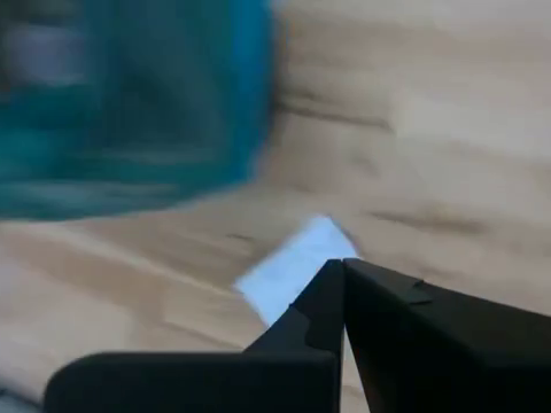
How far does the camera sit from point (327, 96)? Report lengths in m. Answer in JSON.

{"answer_m": 0.324}

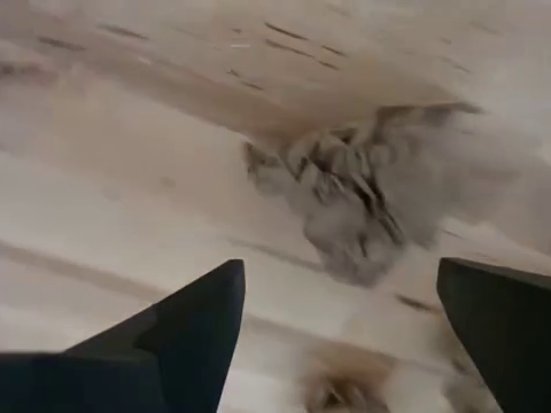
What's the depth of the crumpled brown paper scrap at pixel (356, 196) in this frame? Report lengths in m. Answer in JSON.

{"answer_m": 0.147}

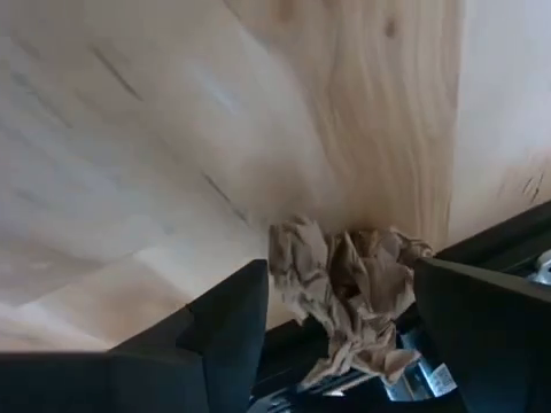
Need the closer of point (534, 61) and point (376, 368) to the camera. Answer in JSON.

{"answer": "point (534, 61)"}

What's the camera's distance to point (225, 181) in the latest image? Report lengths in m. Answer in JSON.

{"answer_m": 0.098}

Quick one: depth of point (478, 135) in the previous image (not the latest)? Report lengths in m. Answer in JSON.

{"answer_m": 0.133}

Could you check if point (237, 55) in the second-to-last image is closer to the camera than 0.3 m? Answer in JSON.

{"answer": true}

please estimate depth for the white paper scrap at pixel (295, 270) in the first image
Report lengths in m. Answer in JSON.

{"answer_m": 0.338}

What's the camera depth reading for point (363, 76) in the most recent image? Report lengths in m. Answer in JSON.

{"answer_m": 0.086}

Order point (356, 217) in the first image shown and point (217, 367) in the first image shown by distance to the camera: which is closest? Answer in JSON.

{"answer": "point (217, 367) in the first image shown"}

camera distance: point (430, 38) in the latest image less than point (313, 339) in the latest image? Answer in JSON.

{"answer": true}

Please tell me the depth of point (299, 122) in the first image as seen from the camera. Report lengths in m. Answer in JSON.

{"answer_m": 0.334}

